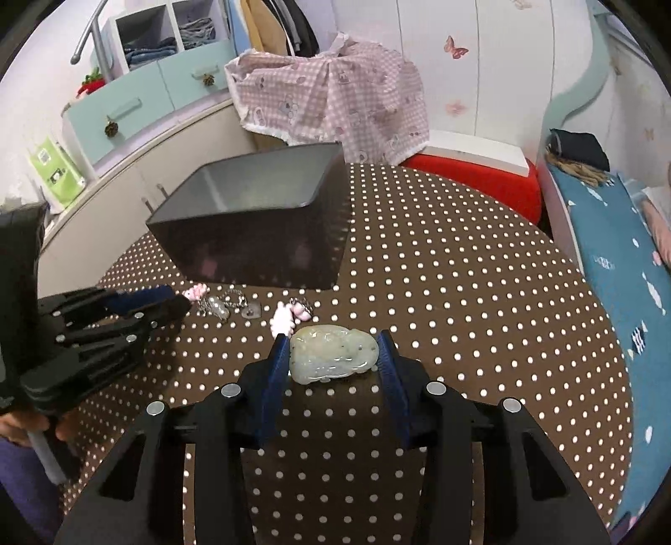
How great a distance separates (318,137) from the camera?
0.719m

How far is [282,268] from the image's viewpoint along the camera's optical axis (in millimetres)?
169

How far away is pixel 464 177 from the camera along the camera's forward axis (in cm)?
100.5

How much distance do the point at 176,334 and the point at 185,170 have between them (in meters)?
0.811

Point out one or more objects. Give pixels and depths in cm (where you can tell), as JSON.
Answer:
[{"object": "red stool", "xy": [474, 180], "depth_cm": 98.8}, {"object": "brown polka-dot tablecloth", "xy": [462, 273], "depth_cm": 16.5}, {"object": "blue sheet", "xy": [620, 260]}, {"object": "pale green jade pendant", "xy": [333, 354], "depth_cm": 11.6}]

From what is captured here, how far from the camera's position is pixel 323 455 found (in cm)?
10.8

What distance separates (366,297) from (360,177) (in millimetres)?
162

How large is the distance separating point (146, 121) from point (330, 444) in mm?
1034

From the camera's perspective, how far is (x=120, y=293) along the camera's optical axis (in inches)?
6.11

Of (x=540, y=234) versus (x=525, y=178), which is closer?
(x=540, y=234)

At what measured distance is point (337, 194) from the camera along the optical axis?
0.567 feet

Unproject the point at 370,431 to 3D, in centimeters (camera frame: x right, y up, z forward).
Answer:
(2.0, -7.6, 11.3)

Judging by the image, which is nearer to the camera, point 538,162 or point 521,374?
point 521,374

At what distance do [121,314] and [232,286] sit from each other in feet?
0.322

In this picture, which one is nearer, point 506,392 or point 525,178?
point 506,392

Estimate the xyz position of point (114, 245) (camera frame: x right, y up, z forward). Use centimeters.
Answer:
(-66.7, 10.3, 59.0)

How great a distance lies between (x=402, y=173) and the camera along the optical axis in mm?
263

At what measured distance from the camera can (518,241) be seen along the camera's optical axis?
6.84 inches
